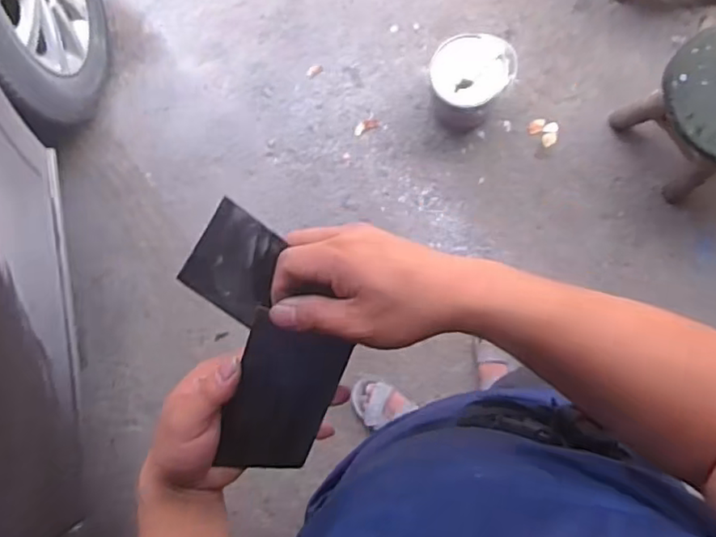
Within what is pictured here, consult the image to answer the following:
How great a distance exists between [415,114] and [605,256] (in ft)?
1.834

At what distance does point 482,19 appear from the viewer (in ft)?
4.838

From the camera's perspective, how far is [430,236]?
143.7 cm

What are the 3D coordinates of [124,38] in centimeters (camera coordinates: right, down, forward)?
(-59.3, -58.4, 153.9)

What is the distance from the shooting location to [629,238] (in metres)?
1.411

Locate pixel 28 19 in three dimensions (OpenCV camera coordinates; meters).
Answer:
(-0.670, -0.508, 1.235)

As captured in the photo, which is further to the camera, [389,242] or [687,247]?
[687,247]

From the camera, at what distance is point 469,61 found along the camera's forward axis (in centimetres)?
128.2

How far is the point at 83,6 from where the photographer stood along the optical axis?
4.799 ft

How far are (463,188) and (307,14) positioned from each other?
1.945 feet

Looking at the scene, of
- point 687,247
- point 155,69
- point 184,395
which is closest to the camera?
point 184,395

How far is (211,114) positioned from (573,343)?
1.338 metres

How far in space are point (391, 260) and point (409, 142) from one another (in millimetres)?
1146

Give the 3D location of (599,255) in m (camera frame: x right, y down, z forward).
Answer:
(0.563, -0.029, 1.414)

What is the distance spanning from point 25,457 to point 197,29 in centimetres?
110.3

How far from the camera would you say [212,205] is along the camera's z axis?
4.869 ft

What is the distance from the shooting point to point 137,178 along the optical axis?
1.496 meters

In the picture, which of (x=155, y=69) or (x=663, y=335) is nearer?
(x=663, y=335)

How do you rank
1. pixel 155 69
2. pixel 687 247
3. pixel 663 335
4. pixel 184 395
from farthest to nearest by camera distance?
pixel 155 69
pixel 687 247
pixel 184 395
pixel 663 335

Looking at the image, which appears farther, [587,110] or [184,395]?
[587,110]

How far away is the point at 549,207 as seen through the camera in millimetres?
1423

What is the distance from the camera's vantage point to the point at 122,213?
147.9 cm

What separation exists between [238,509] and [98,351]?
51.5 centimetres
